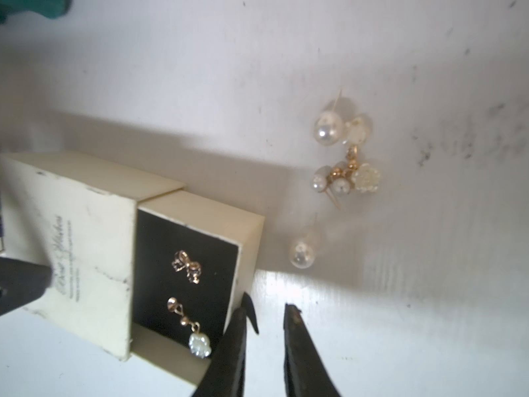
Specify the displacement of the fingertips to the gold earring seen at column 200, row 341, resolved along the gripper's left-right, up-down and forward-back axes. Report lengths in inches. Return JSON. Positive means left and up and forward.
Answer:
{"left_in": 1.2, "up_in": -1.0, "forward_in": 0.3}
